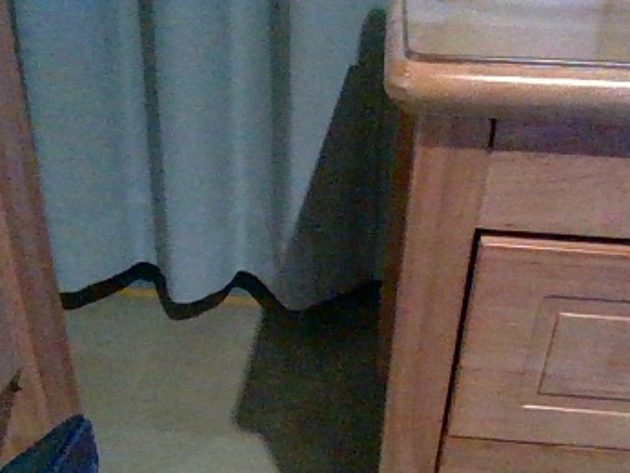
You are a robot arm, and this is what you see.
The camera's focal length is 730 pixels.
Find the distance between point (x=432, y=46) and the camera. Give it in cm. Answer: around 36.0 cm
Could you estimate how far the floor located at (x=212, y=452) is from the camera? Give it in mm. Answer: around 769 mm
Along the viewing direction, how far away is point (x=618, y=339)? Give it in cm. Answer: around 40.7 cm
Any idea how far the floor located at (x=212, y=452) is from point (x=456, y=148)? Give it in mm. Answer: around 525 mm
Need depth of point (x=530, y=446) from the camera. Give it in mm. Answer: around 452 mm
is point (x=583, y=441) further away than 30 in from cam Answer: no
